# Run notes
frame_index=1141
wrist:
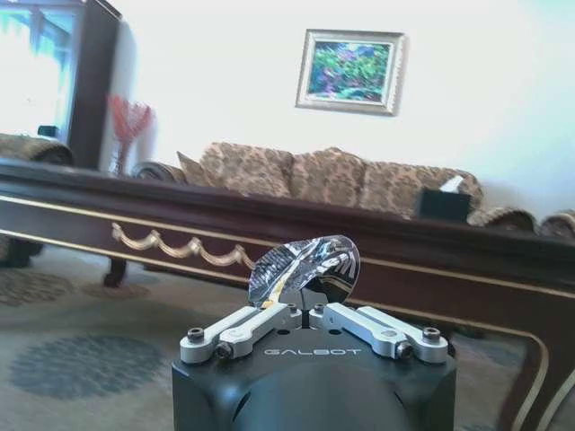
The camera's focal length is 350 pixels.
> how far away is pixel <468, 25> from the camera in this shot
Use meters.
about 2.65 meters
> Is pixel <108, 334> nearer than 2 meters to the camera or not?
yes
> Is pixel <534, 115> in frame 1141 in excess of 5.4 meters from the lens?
no
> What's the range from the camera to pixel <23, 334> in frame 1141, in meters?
about 1.05 meters
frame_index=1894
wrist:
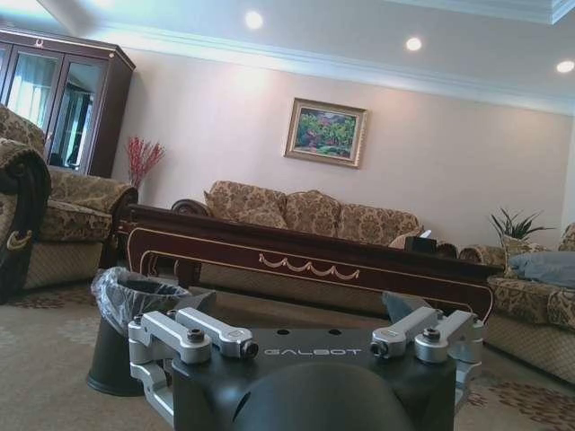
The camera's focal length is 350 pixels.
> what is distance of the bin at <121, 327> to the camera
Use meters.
about 0.89 meters
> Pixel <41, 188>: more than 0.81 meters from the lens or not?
yes
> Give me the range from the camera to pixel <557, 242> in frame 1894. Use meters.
about 3.55 meters
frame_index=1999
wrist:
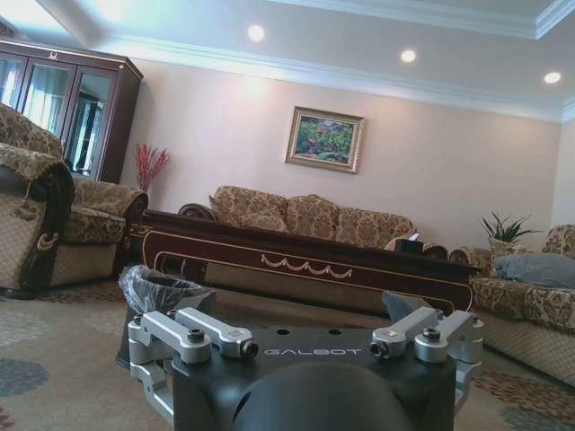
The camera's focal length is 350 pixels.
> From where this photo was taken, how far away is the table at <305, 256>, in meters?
about 1.76 meters
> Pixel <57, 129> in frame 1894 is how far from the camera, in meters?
about 3.44 meters
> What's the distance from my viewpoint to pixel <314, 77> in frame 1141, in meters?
about 2.89 meters
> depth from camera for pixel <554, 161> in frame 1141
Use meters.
about 2.50 meters
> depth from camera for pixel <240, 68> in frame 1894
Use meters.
about 3.84 meters
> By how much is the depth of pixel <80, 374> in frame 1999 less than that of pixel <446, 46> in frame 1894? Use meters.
2.32 meters
